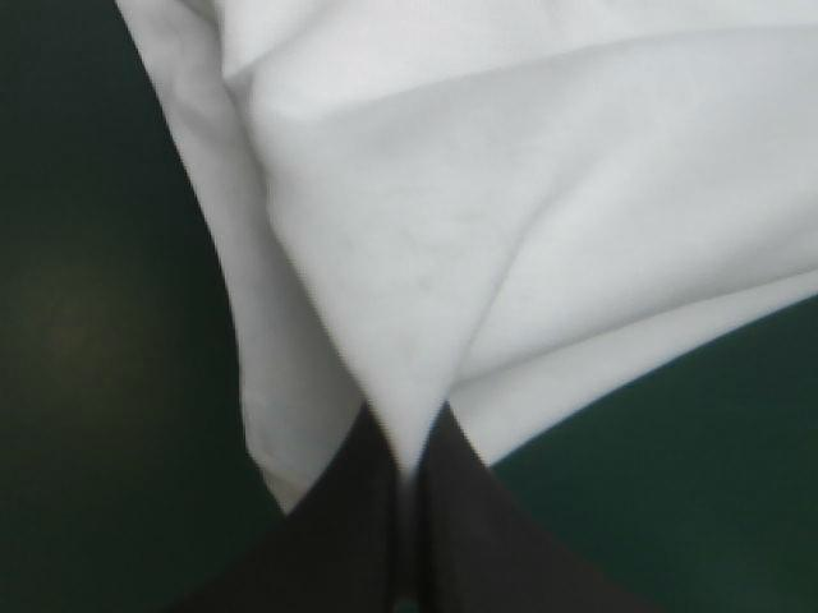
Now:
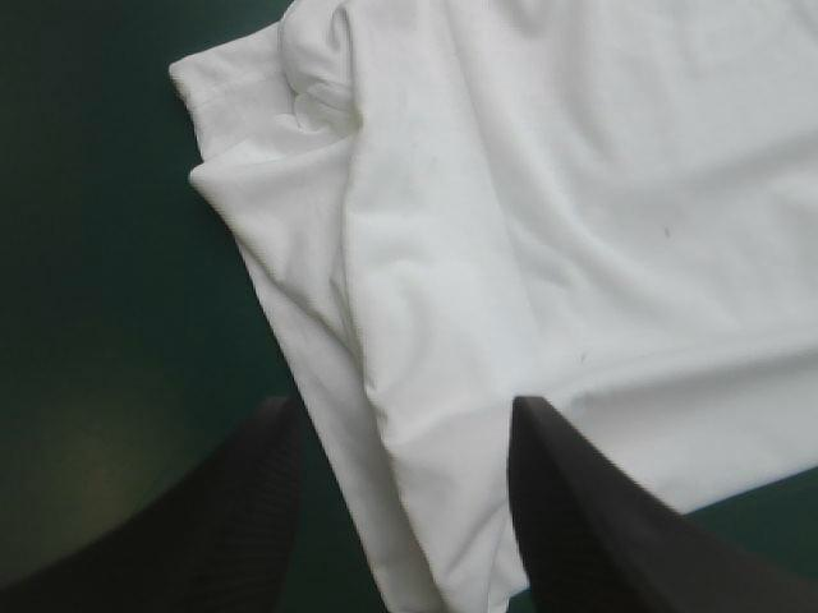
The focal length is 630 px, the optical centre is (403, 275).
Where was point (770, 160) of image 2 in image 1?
out of view
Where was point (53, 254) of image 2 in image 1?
out of view
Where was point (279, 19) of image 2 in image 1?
out of view
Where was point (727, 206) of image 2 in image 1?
out of view
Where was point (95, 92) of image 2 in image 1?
out of view
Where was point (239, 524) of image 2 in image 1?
on the gripper
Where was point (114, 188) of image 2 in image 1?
out of view
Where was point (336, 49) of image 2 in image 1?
out of view
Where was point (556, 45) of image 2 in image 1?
out of view
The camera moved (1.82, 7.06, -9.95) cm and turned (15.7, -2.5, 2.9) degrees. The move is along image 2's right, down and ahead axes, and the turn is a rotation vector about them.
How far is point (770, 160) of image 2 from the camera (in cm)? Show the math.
Same point in image 1: out of view, so can't triangulate
Depth by eye ≈ 31.3 cm
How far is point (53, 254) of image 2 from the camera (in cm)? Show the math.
Same point in image 1: out of view, so can't triangulate
Depth by eye ≈ 29.0 cm
